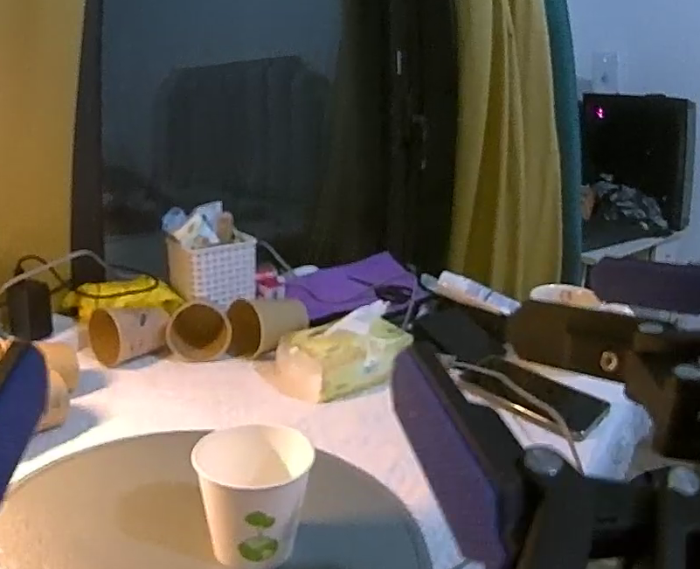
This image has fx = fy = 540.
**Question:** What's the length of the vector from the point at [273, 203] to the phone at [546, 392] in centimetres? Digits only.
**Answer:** 71.6

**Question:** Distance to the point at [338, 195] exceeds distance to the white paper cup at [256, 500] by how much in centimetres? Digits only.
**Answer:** 104.6

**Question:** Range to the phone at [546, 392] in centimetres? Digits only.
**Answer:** 53.9

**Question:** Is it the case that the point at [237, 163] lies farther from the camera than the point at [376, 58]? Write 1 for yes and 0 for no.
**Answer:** 0

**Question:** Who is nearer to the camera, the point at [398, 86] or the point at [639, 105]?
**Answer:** point at [398, 86]

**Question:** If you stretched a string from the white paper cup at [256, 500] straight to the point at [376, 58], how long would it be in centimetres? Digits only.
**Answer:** 118.9

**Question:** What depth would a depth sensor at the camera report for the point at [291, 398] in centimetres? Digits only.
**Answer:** 54.8

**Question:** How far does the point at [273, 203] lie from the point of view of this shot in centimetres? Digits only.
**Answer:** 108.4

